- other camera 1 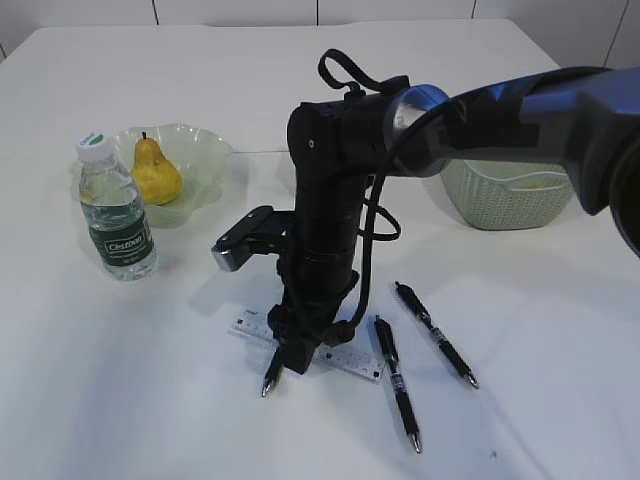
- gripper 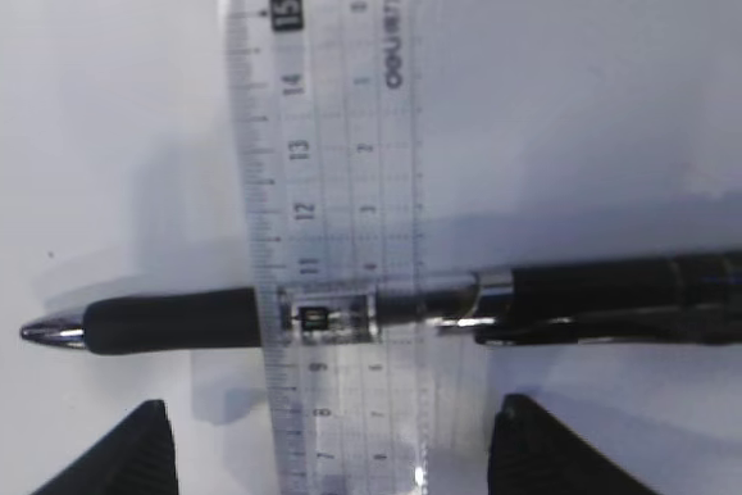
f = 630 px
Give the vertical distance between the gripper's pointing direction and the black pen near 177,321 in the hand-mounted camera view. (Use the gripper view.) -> Offset is 1.7 centimeters up.
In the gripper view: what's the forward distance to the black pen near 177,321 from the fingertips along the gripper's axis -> 0.7 centimeters from the fingertips.
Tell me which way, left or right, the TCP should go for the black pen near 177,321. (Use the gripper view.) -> Left!
